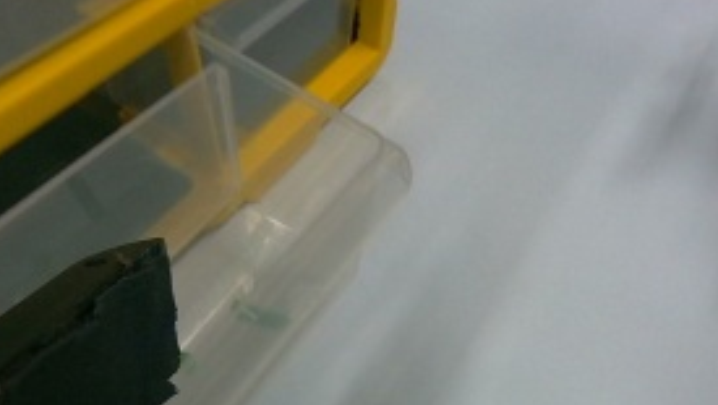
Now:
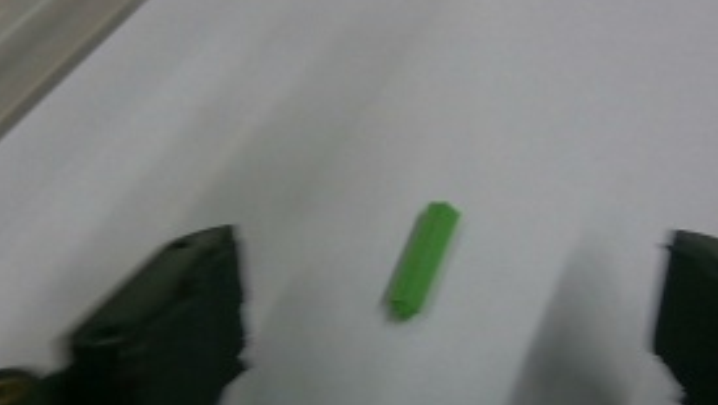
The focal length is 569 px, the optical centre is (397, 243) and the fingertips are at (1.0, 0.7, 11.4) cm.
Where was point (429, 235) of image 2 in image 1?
out of view
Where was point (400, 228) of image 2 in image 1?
out of view
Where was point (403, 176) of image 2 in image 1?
out of view
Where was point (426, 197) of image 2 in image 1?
out of view
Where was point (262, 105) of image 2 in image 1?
[388, 382]
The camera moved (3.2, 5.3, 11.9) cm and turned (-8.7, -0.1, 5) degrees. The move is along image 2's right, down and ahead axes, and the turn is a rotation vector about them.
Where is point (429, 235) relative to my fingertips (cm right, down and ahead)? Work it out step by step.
Same point in image 1: out of view, so can't triangulate
Depth by eye ≈ 11.7 cm
Right of the camera = (x − centre x) × depth ÷ focal length = (429 − 397) × 11.7 ÷ 569 = 0.7 cm
Down from the camera = (y − centre y) × depth ÷ focal length = (235 − 243) × 11.7 ÷ 569 = -0.2 cm
Offset = (right, down, depth) − fingertips = (0.7, -0.2, 11.7) − (1.0, 0.7, 11.4) = (-0.3, -0.9, 0.3) cm
Between the fingers? maybe
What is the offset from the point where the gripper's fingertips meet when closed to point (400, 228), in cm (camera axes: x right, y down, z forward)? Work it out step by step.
Same point in image 1: out of view, so can't triangulate
Depth by eye ≈ 12.1 cm
Right of the camera = (x − centre x) × depth ÷ focal length = (400 − 397) × 12.1 ÷ 569 = 0.1 cm
Down from the camera = (y − centre y) × depth ÷ focal length = (228 − 243) × 12.1 ÷ 569 = -0.3 cm
Offset = (right, down, depth) − fingertips = (0.1, -0.3, 12.1) − (1.0, 0.7, 11.4) = (-0.9, -1.0, 0.7) cm
Between the fingers? maybe
